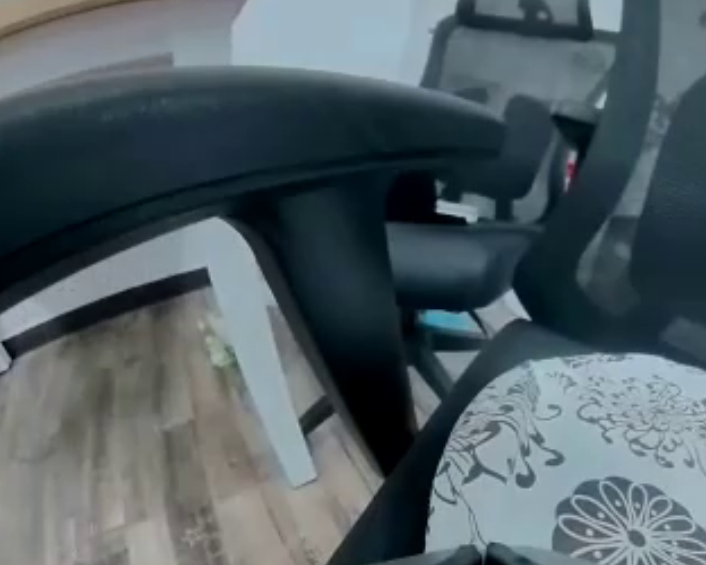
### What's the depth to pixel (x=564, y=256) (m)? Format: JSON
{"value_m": 0.266}

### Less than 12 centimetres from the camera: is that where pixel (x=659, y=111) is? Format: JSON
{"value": false}

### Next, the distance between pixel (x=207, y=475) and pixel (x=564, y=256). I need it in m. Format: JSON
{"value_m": 0.739}

